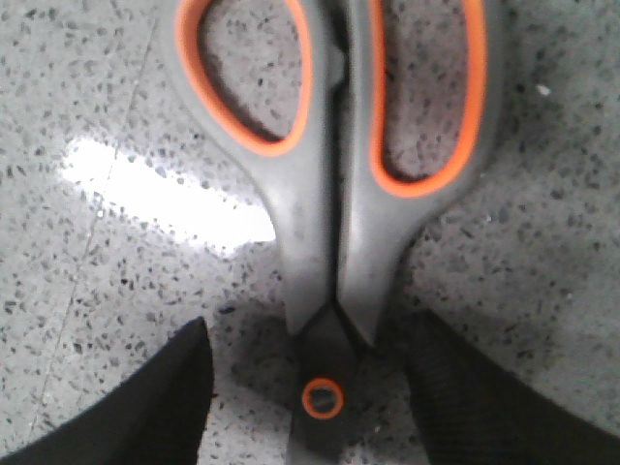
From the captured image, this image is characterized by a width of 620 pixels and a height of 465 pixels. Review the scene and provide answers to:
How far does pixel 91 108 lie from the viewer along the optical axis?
4.92 inches

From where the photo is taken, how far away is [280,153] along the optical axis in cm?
11.3

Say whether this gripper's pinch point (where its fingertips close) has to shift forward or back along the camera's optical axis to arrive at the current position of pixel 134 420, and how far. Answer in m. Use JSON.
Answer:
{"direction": "back", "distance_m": 0.045}

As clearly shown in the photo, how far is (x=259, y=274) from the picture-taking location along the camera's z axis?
5.04 inches

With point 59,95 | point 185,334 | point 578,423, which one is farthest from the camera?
point 59,95

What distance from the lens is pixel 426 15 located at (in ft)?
0.378

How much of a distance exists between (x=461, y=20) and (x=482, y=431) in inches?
3.58

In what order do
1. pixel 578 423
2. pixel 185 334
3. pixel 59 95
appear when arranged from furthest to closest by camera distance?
pixel 59 95
pixel 185 334
pixel 578 423

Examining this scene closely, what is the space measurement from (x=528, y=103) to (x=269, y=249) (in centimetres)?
7.4

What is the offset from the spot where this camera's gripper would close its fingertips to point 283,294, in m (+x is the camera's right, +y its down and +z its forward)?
(-0.009, -0.013, 0.005)

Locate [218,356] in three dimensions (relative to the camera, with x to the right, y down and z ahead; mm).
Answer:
(-26, 37, 132)

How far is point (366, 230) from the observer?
0.116 metres

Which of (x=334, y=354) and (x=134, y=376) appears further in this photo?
(x=334, y=354)

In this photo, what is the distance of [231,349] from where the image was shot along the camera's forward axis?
13.2 centimetres

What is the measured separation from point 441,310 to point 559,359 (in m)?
0.033

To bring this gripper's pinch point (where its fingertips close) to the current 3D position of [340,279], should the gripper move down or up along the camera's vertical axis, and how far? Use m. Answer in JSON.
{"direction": "up", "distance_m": 0.018}

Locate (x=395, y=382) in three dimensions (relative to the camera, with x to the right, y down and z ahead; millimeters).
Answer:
(22, 43, 129)

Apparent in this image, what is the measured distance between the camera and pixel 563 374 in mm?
125

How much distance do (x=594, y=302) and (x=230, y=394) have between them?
9.9 centimetres

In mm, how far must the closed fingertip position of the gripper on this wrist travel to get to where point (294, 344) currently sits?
8

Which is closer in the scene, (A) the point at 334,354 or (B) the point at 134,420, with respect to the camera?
(B) the point at 134,420

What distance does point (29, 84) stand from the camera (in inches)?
4.93

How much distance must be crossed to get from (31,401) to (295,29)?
0.419 feet

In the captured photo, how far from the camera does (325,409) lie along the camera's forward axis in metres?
0.124

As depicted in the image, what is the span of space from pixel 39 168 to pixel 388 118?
94mm

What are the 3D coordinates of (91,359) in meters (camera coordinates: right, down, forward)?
(-0.063, 0.039, 0.135)

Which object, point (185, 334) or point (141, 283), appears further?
point (141, 283)
